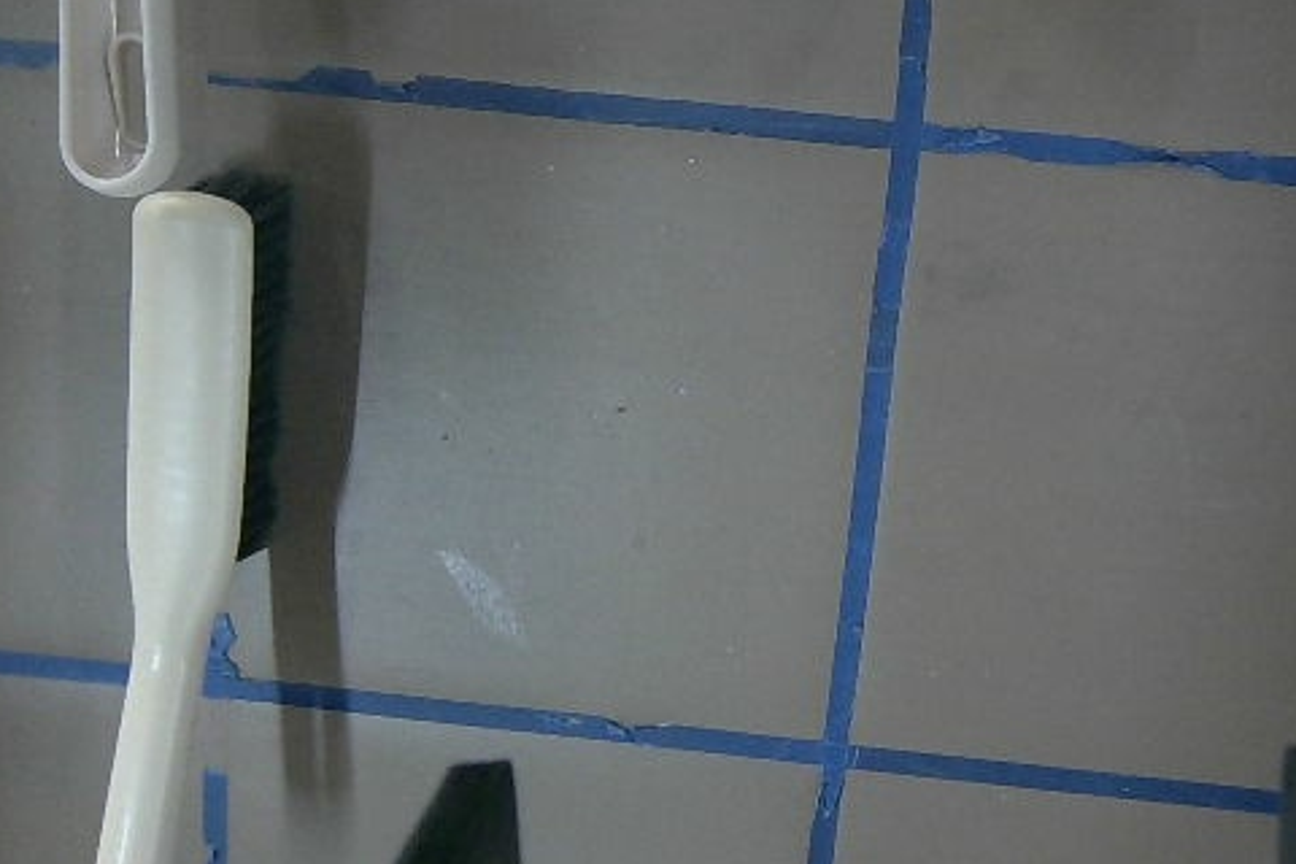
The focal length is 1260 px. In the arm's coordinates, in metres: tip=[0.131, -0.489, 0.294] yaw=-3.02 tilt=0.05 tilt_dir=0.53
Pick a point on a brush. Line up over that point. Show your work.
Brush: pixel (206, 244)
Where the gripper would land: (871, 382)
Gap right in the picture ≈ -0.213 m
Gap up in the picture ≈ 0.058 m
Picture right, in the arm's axes = (cos(yaw), sin(yaw)) = (cos(-3.02), sin(-3.02)) = (-0.993, -0.121)
Picture up, in the arm's axes = (-sin(yaw), cos(yaw)) = (0.121, -0.993)
Move = gap right × picture right + gap up × picture up = -0.213 × (-0.993, -0.121) + 0.058 × (0.121, -0.993) = (0.219, -0.032) m
New position = tip + move = (0.131, -0.489) + (0.219, -0.032) = (0.350, -0.521) m
Distance to move = √(0.219² + (-0.032)²) = 0.221 m
Lined up already (within 0.02 m)? 0.221 ≥ 0.02, so no
